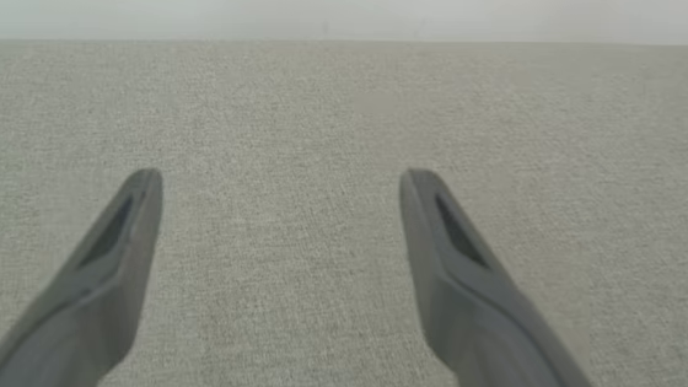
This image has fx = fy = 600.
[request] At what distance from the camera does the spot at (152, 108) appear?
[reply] 12.4 inches
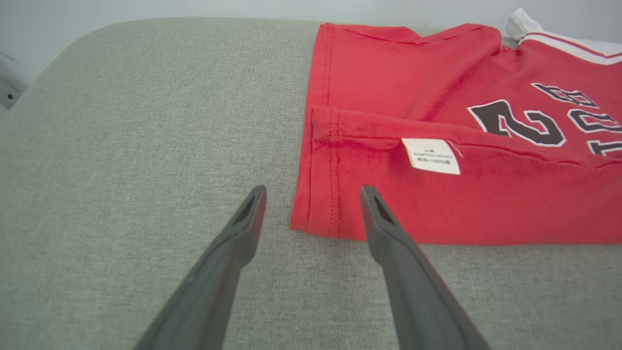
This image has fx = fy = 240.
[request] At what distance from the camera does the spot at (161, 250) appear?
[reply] 5.3 inches
